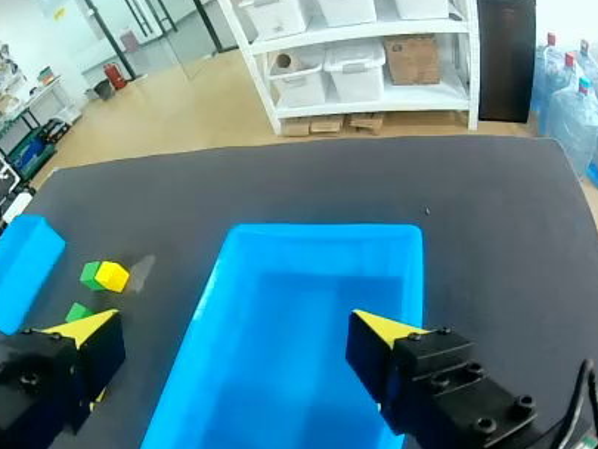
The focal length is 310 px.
If you measured straight from the spot at pixel (330, 368) to the spot at pixel (55, 195) with a ruler, what would you get? I need it in centimeters. Tell me briefly. It comes to 77 centimetres.
Report the depth value at the spot at pixel (335, 21). I need it in centimeters. Tell me briefly. About 116 centimetres from the camera.
At what distance from the camera does the spot at pixel (330, 368) appear? I need it in centimeters. Tell me briefly. 25 centimetres.
Say how far the spot at pixel (483, 49) is from the spot at pixel (335, 21). I need it in centimeters. Tell me briefly. Just about 69 centimetres.
Is the spot at pixel (55, 195) located more distant from the camera compared to the spot at pixel (47, 2)? Write 1 for yes and 0 for no. 0
Depth to the spot at pixel (12, 276), please. I need it in centimeters. Tell me briefly. The spot at pixel (12, 276) sits about 35 centimetres away.
distance camera the spot at pixel (483, 49)
I need it in centimeters. Tell me briefly. Estimated at 106 centimetres.
Less than 10 centimetres from the camera: is that where the spot at pixel (251, 299) is? Write 1 for yes and 0 for no. 0
